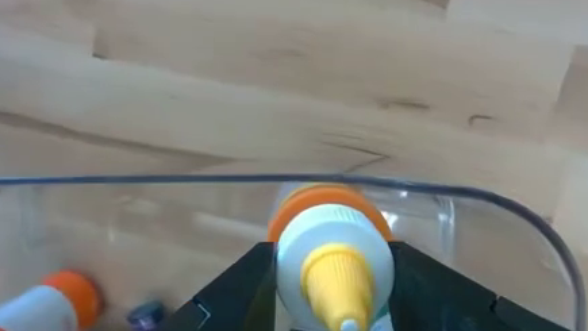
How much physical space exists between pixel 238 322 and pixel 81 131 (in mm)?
200

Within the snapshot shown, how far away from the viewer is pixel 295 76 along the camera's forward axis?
208 mm

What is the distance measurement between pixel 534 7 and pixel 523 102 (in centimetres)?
3.9

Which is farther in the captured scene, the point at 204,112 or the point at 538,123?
the point at 204,112

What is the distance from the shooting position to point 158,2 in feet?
0.701

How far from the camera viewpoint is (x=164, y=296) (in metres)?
0.240

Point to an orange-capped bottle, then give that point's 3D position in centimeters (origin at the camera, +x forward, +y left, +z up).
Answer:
[31,315], at (19.8, 12.1, -6.9)

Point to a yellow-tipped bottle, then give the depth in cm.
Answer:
(333, 268), 9.0 cm

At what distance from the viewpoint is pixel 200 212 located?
22.8 cm

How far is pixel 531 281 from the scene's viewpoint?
0.203 m

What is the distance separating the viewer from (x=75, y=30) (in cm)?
22.4

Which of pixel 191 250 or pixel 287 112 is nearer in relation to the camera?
pixel 287 112

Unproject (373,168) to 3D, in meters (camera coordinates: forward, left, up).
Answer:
(0.208, -0.038, -0.001)

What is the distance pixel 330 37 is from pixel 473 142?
8.0 centimetres

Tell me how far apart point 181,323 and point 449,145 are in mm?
164

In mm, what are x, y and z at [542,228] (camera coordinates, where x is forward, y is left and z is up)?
(198, -114, -29)

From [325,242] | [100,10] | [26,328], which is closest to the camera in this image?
[325,242]

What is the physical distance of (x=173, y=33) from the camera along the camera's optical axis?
0.215 m

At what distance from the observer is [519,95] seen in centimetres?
19.1
